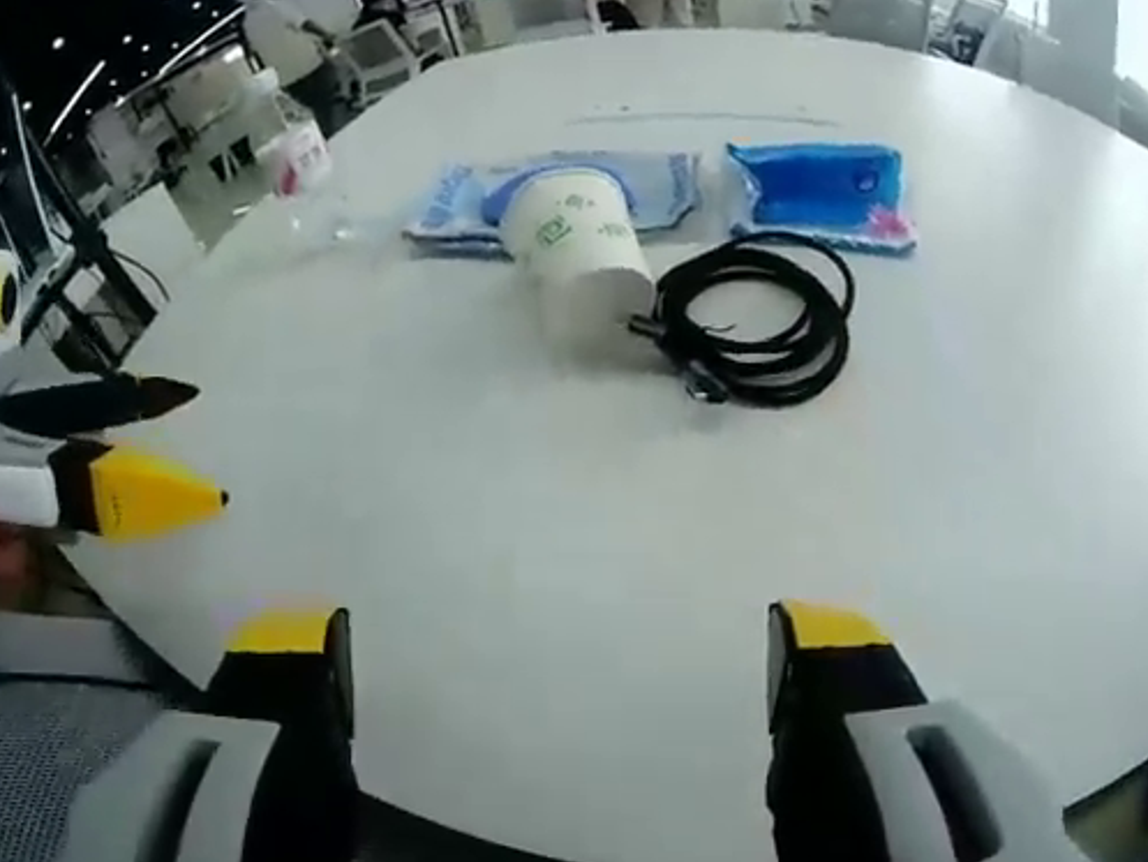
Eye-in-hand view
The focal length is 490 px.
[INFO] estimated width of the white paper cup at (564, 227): 5.1 centimetres
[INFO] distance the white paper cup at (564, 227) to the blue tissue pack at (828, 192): 18.8 centimetres
